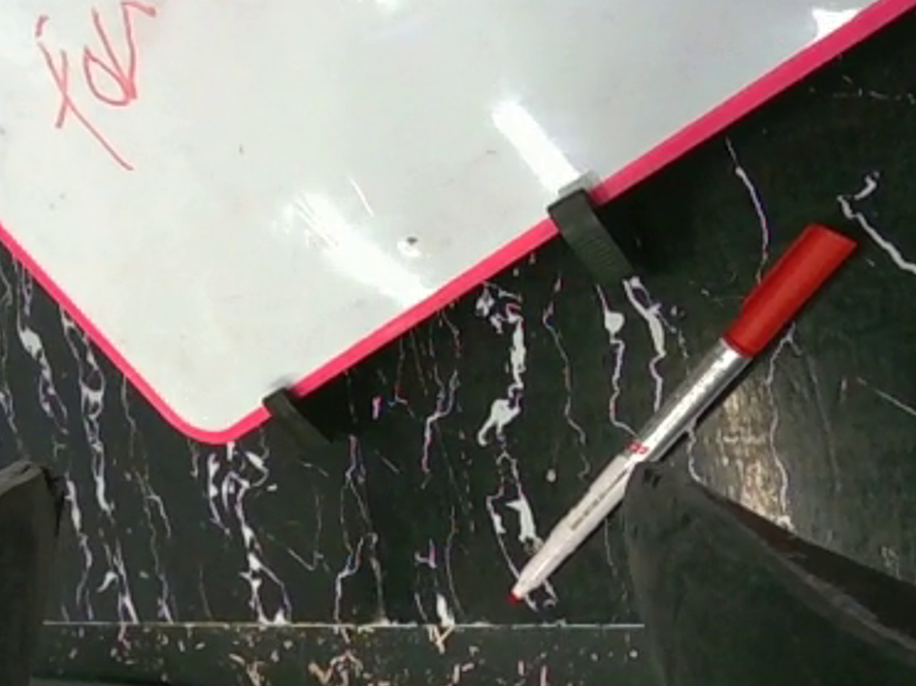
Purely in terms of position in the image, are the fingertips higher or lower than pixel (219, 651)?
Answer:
higher
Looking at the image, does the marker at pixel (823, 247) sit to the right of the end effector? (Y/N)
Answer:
Y
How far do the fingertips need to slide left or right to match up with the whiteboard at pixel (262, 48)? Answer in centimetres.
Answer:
left: 2.8 centimetres
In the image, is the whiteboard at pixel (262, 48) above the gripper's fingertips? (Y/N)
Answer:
Y
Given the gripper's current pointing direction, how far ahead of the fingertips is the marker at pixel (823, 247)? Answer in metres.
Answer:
0.118 metres
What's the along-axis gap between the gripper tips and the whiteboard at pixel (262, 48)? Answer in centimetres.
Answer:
19.9 centimetres
